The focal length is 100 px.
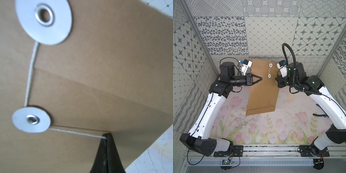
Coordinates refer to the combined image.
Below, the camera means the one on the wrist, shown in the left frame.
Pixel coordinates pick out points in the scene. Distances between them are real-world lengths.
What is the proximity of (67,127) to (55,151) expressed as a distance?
3.8 centimetres

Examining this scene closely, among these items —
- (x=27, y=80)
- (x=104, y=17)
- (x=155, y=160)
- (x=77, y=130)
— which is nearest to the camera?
(x=104, y=17)

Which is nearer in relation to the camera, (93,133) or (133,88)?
(133,88)

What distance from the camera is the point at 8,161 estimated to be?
4.50 inches

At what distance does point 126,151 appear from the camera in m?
0.103

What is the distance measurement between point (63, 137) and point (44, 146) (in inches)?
0.88

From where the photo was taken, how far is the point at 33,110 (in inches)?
2.92

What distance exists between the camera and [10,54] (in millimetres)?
60

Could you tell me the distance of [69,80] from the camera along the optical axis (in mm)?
64

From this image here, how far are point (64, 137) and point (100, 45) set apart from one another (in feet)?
0.260

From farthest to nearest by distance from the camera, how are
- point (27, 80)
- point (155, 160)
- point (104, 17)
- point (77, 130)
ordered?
point (155, 160) → point (77, 130) → point (27, 80) → point (104, 17)

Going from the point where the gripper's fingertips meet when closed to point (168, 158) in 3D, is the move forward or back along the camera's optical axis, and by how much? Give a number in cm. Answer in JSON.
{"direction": "forward", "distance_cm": 22.4}

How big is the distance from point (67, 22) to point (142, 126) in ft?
0.296

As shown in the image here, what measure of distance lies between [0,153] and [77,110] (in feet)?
0.285

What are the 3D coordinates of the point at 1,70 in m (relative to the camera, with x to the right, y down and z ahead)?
(-0.045, -0.008, 0.062)

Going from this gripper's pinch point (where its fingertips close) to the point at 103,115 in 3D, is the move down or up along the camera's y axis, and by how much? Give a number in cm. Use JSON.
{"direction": "up", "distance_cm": 2.8}

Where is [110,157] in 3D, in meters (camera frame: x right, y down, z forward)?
(0.017, 0.046, 0.065)

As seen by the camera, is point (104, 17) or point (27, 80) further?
point (27, 80)

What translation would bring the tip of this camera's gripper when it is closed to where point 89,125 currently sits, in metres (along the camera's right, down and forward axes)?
(-0.016, -0.018, -0.012)

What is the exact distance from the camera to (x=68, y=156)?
110 millimetres

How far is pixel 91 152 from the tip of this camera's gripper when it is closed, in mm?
25

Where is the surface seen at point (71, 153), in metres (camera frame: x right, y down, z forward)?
(-0.014, 0.065, 0.107)

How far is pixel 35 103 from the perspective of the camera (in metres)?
0.073

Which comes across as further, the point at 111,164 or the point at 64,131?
the point at 64,131

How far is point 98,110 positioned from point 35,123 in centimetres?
4.7

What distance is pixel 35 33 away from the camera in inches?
2.03

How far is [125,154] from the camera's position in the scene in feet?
0.352
